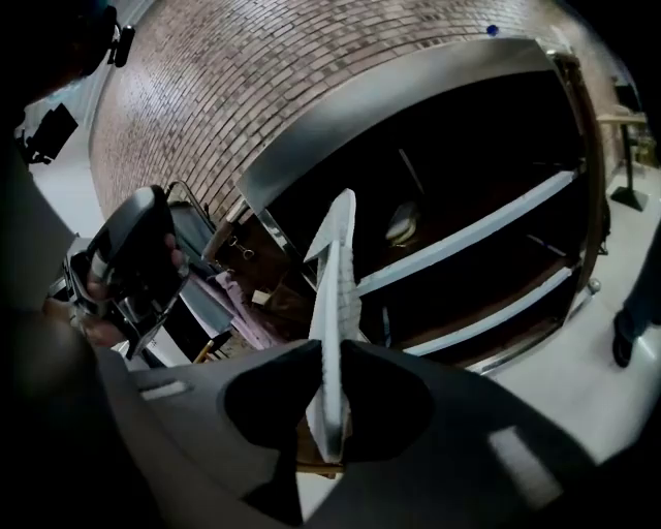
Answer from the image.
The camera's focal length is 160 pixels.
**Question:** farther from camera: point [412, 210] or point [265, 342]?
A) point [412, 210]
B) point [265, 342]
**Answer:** B

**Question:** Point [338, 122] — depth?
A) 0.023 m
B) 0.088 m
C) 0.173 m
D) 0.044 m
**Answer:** C

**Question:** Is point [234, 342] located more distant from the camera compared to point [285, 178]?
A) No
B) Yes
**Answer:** B

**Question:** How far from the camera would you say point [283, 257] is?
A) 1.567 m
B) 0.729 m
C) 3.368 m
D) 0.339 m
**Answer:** D

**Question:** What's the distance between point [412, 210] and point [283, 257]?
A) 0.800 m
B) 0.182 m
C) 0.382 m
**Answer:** C

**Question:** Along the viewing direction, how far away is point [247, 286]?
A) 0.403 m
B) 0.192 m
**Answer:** A

